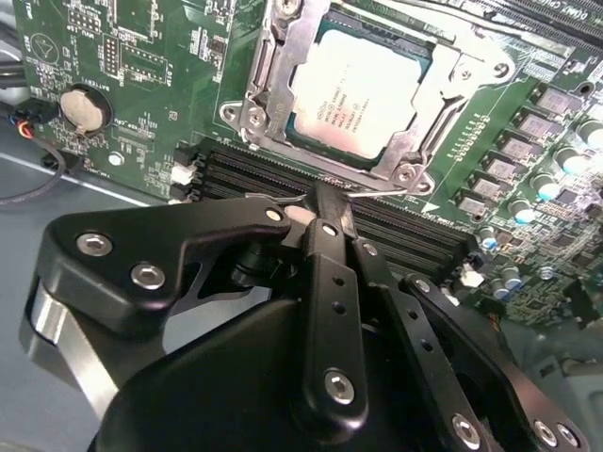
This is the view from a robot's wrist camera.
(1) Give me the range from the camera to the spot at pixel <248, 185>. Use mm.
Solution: 182 millimeters
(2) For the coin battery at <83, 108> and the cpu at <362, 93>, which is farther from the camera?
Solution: the coin battery
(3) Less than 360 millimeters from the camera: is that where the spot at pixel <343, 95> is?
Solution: yes
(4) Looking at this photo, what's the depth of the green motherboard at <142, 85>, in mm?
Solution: 166 millimeters
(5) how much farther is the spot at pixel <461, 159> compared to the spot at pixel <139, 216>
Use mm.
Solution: 80 millimeters
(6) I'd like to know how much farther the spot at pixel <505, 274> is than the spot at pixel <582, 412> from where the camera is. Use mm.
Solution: 37 millimeters
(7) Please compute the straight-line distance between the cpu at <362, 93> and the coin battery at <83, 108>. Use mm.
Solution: 127 millimeters
